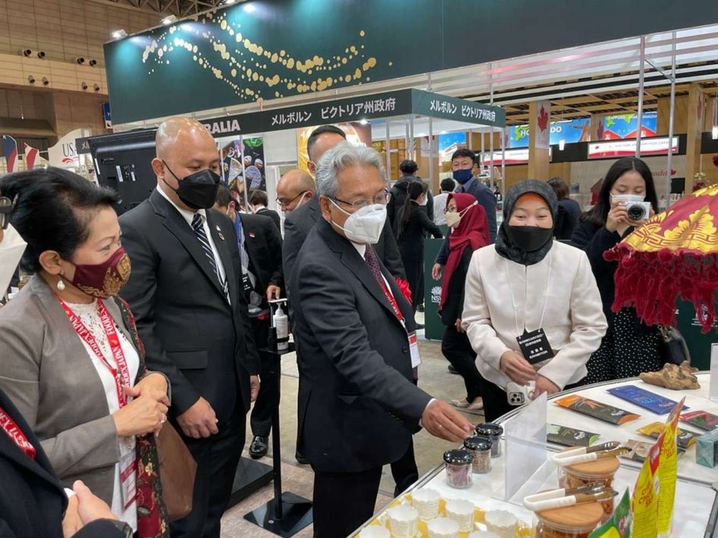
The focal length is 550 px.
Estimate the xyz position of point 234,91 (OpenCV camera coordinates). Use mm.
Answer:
(-2054, -2938, 8965)

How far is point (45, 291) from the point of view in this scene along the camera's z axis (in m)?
1.32

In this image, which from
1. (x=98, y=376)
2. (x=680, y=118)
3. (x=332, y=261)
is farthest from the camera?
(x=680, y=118)

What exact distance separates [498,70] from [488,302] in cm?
564

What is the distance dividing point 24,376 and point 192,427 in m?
0.67

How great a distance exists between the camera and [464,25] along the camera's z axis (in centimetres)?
638

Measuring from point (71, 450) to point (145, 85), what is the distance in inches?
404

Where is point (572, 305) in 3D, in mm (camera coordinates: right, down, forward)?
(776, 134, 1995)

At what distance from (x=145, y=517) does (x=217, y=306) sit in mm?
697

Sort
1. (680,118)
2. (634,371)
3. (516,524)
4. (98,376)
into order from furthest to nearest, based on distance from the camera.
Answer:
1. (680,118)
2. (634,371)
3. (98,376)
4. (516,524)

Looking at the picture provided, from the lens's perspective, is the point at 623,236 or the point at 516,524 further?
the point at 623,236

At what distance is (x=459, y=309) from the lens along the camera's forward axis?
12.4ft

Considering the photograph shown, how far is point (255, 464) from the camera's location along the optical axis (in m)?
3.16

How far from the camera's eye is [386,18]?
703 cm

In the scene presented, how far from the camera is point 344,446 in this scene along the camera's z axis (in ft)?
5.32

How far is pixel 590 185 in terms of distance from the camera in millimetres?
14255

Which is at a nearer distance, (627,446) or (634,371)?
(627,446)

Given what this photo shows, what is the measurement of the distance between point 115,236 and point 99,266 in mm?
96

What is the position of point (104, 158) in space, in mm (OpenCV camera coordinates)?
(-1440, -625, 3063)

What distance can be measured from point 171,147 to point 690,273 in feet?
5.28

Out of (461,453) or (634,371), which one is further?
(634,371)

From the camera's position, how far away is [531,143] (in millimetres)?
12123

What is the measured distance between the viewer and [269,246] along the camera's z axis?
135 inches
